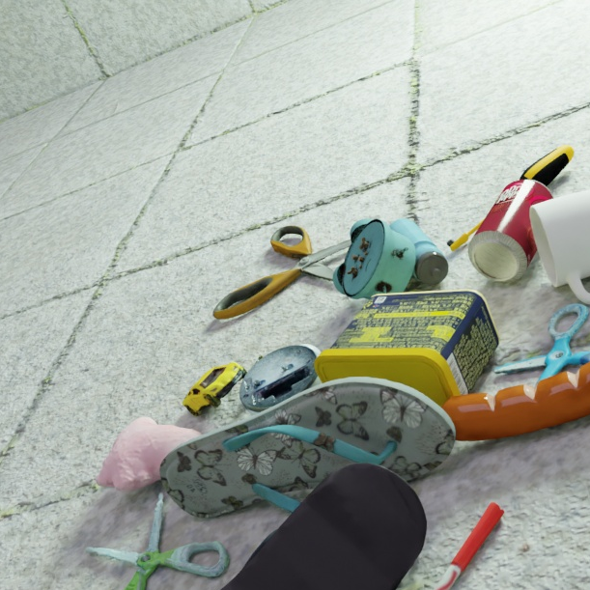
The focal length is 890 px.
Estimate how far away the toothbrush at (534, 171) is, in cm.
101.5
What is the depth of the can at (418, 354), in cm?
79.9
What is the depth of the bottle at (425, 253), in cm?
98.1
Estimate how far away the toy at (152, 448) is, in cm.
85.3
